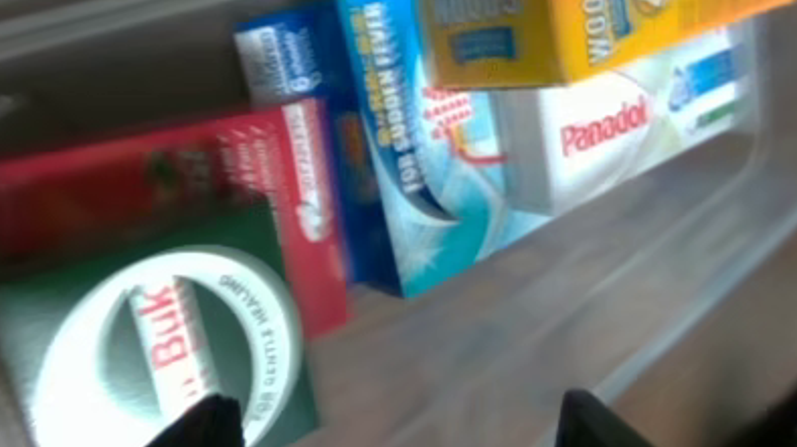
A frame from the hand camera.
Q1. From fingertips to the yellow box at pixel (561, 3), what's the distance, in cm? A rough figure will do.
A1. I estimate 12 cm.

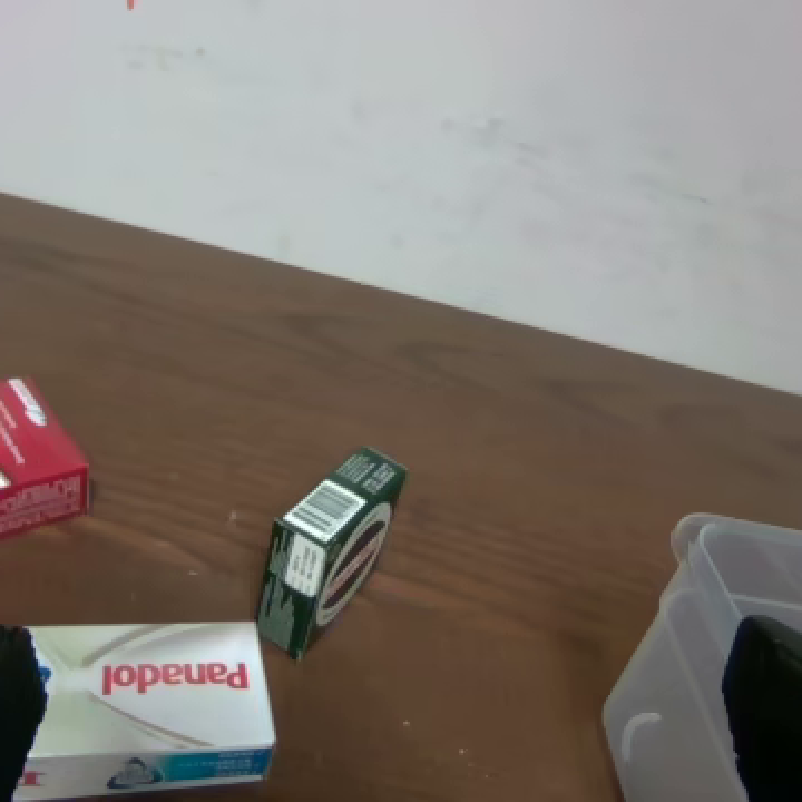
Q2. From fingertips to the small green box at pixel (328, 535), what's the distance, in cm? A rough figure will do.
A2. I estimate 17 cm.

